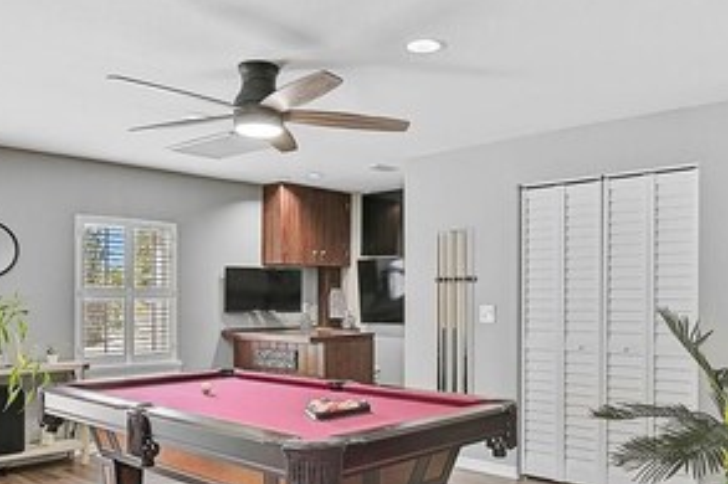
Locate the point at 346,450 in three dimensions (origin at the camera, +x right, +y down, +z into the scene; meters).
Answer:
(-0.06, 0.74, 2.53)

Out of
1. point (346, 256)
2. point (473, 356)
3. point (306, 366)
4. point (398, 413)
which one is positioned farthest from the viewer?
point (346, 256)

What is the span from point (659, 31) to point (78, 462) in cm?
500

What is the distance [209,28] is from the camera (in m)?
3.20

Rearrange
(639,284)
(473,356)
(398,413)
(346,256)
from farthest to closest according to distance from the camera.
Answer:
(346,256) → (473,356) → (639,284) → (398,413)

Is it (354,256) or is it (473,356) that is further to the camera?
(354,256)

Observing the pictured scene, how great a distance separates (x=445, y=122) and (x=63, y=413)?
9.50 ft

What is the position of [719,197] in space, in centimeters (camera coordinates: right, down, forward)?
(213, -26, 427)

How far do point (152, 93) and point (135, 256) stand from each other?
2.74 metres

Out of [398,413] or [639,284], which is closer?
[398,413]

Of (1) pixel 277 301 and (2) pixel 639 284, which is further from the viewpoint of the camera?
(1) pixel 277 301

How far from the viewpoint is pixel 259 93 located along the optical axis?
361 cm

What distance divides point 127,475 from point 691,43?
3.51 m

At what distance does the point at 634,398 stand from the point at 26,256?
4.72 metres

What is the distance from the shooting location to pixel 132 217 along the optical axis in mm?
6653

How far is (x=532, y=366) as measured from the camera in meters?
5.11

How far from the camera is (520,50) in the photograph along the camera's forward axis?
3.45 m

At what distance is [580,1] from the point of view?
2882 millimetres

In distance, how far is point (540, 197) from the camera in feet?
17.0

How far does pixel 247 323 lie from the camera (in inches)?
295

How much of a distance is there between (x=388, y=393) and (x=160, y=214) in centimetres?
383

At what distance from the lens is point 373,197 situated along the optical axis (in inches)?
316

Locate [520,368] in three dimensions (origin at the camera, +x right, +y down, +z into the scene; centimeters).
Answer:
(114, 93, 517)
